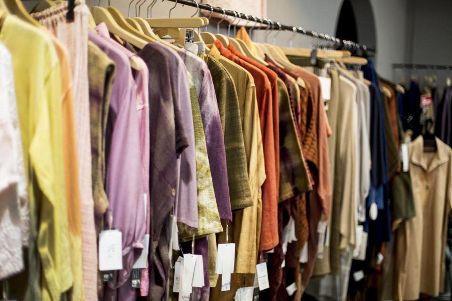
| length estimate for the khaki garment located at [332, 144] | 0.8 m |
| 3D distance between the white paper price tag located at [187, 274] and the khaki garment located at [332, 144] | 1.1 m |
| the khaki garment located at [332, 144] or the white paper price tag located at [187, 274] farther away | the khaki garment |
